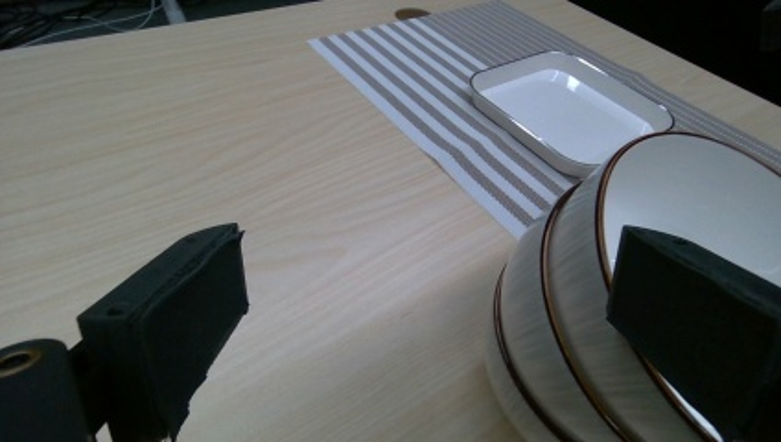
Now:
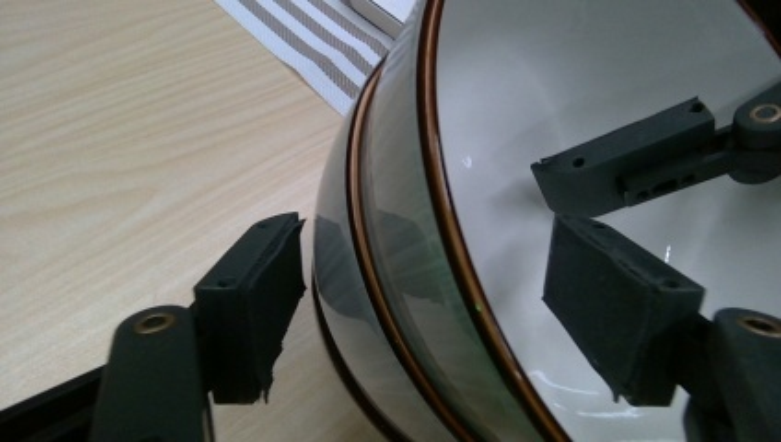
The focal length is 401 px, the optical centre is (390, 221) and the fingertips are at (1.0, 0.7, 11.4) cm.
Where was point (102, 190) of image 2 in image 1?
[311, 247]
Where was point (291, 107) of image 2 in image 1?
[434, 190]
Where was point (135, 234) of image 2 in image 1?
[335, 281]
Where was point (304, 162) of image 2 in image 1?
[447, 235]
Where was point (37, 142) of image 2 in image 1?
[268, 210]
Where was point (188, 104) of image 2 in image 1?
[361, 185]
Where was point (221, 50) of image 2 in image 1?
[380, 142]
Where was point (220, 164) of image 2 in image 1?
[387, 233]
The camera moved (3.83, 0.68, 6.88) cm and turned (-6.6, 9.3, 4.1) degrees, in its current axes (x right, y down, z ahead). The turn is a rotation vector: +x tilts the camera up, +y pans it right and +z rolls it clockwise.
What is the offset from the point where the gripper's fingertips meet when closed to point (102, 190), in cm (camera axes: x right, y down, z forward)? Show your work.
Match in image 1: (311, 247)
Lens distortion: small
Without the rotation = (311, 247) rotated by (6.6, -9.3, -4.1) degrees = (241, 209)
Parallax in x = 241 - 102 = 139 px
Pixels from centre = 241 - 390 = -149 px
Depth = (focal length * move right - pixels from centre * move ahead) / parallax = (401 * 3.83 - (-149) * 6.88) / 139 = (1535.83 - (-1025.12)) / 139 = 2560.95 / 139 = 18.4 cm
Right of the camera = (x - centre x) * depth / focal length = (102 - 390) * 18.4 / 401 = -13.2 cm
Down from the camera = (y - centre y) * depth / focal length = (190 - 221) * 18.4 / 401 = -1.4 cm
Offset = (right, down, depth) - fingertips = (-13.2, -1.4, 18.4) - (1.0, 0.7, 11.4) = (-14.2, -2.1, 7.0) cm
Between the fingers? no
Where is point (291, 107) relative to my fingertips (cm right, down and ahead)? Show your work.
Match in image 1: (434, 190)
Lens distortion: small
Without the rotation = (434, 190) rotated by (6.6, -9.3, -4.1) degrees = (365, 142)
Parallax in x = 365 - 291 = 74 px
Pixels from centre = 365 - 390 = -25 px
Depth = (focal length * move right - pixels from centre * move ahead) / parallax = (401 * 3.83 - (-25) * 6.88) / 74 = (1535.83 - (-172)) / 74 = 1707.83 / 74 = 23.1 cm
Right of the camera = (x - centre x) * depth / focal length = (291 - 390) * 23.1 / 401 = -5.7 cm
Down from the camera = (y - centre y) * depth / focal length = (107 - 221) * 23.1 / 401 = -6.6 cm
Offset = (right, down, depth) - fingertips = (-5.7, -6.6, 23.1) - (1.0, 0.7, 11.4) = (-6.7, -7.3, 11.7) cm
Between the fingers? no
